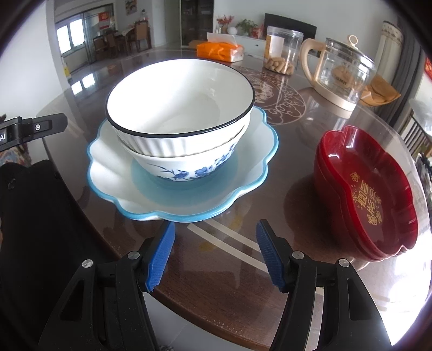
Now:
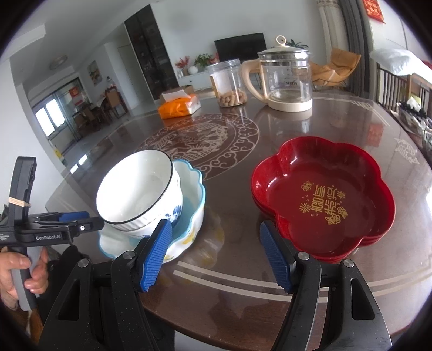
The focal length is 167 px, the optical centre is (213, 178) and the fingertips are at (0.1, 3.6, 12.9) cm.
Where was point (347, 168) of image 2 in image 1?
[385, 179]
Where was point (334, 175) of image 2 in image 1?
[374, 179]
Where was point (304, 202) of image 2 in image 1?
[353, 191]
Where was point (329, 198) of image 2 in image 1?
[371, 198]
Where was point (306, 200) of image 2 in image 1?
[354, 190]
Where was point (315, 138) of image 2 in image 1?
[370, 138]
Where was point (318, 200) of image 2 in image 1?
[363, 195]
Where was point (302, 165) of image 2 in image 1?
[353, 155]
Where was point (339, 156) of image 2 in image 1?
[382, 164]
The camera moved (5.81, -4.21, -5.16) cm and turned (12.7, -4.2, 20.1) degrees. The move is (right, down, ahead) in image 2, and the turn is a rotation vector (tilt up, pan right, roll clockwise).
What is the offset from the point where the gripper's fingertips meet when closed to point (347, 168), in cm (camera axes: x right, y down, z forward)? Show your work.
Same point in image 1: (385, 179)
Lens distortion: too large to triangulate
Estimated depth ≈ 18.2 cm
Right of the camera ≈ 19.2 cm
Down from the camera ≈ -1.4 cm
Offset = (right, down, depth) − fingertips = (19.2, -1.4, 18.2) − (0.1, 3.6, 12.9) = (19.1, -5.0, 5.3) cm
Between the fingers? no
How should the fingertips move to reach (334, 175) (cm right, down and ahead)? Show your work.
Same point in image 1: (374, 179)
Lens distortion: too large to triangulate
Estimated depth ≈ 19.0 cm
Right of the camera ≈ 17.0 cm
Down from the camera ≈ -0.4 cm
Offset = (right, down, depth) − fingertips = (17.0, -0.4, 19.0) − (0.1, 3.6, 12.9) = (16.9, -4.0, 6.1) cm
Between the fingers? no
